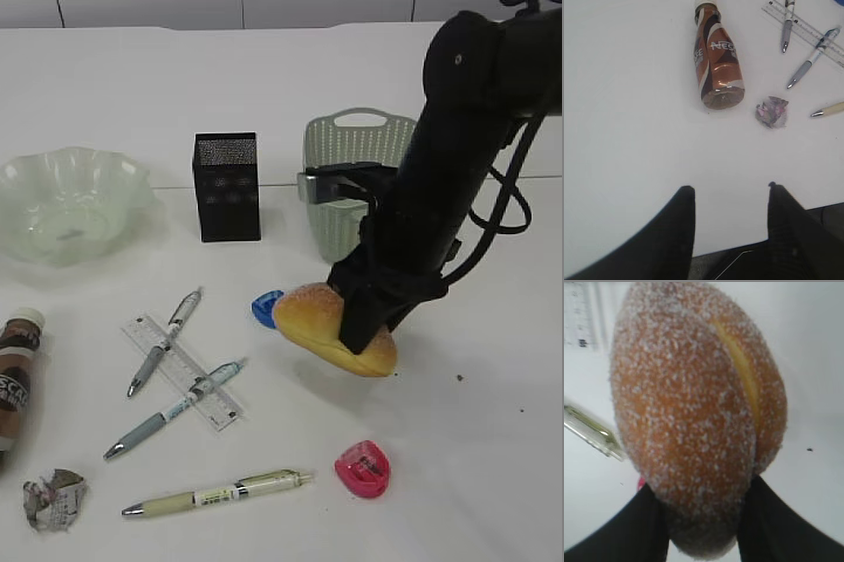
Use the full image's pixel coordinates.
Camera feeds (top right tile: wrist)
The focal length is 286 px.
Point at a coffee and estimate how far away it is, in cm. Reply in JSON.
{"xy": [716, 65], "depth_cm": 34.9}
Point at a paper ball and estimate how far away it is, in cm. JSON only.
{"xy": [773, 111], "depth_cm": 37.8}
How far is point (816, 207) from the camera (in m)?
0.363
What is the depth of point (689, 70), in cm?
40.7
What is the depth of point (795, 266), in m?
0.082
